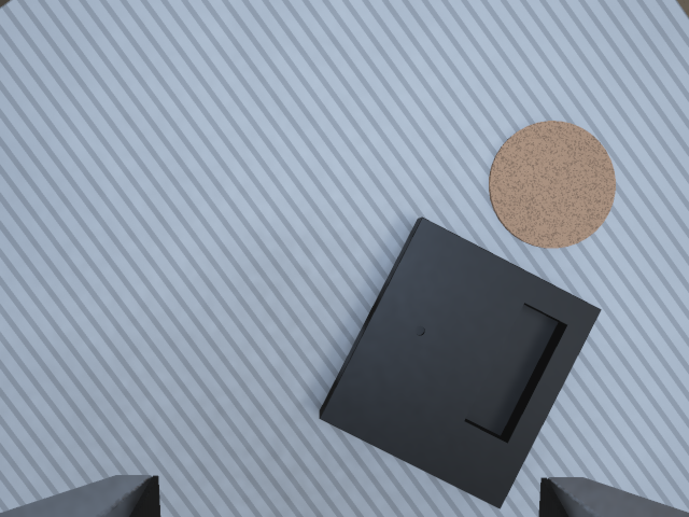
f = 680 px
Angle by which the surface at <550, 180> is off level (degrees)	0
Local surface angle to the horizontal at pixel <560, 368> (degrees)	0
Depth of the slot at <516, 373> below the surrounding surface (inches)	0.7
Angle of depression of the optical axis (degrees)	88
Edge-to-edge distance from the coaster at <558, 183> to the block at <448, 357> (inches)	0.8
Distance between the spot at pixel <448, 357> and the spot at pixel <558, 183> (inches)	5.6
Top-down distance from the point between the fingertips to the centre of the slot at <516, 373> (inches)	5.1
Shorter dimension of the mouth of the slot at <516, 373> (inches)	1.3
